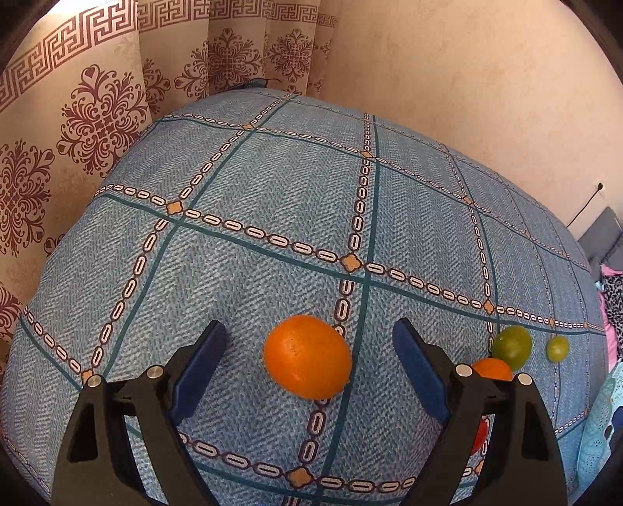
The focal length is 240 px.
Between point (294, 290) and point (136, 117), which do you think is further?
point (136, 117)

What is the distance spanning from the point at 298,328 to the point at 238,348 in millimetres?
39

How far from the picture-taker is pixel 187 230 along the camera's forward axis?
0.466 ft

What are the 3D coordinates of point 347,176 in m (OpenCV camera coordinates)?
(0.032, -0.068, 0.195)

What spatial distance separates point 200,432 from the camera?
85 mm

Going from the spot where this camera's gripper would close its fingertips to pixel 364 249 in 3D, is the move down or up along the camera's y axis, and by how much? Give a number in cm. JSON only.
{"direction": "up", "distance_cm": 4.0}

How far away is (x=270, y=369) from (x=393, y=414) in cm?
7.4

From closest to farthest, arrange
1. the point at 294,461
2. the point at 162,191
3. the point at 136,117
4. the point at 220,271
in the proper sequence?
the point at 294,461 → the point at 220,271 → the point at 162,191 → the point at 136,117

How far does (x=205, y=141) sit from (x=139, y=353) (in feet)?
0.631

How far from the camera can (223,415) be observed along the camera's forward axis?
93 millimetres

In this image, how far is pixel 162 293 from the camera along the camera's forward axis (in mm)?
120

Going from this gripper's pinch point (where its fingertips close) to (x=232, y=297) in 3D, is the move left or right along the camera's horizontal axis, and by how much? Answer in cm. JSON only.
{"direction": "left", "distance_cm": 4.2}

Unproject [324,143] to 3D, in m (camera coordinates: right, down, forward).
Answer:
(0.015, -0.114, 0.221)

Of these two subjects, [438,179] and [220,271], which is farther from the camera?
[438,179]

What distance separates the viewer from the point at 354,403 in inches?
4.19

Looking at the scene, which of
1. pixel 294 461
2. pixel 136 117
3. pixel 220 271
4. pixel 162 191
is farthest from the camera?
pixel 136 117

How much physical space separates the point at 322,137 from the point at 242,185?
110 mm

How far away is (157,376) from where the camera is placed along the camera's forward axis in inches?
2.54

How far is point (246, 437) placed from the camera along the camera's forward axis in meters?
0.089

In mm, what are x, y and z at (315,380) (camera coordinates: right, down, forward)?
(3, 51, 91)

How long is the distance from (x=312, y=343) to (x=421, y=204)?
0.548 feet

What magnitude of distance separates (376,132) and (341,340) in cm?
27.4

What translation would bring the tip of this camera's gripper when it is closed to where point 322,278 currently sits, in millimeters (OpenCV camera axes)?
(8, -22, 12)

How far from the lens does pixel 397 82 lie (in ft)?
2.284

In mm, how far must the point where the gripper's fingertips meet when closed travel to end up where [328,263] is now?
38

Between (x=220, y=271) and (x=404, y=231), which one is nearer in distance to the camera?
(x=220, y=271)

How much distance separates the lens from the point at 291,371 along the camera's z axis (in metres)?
0.091
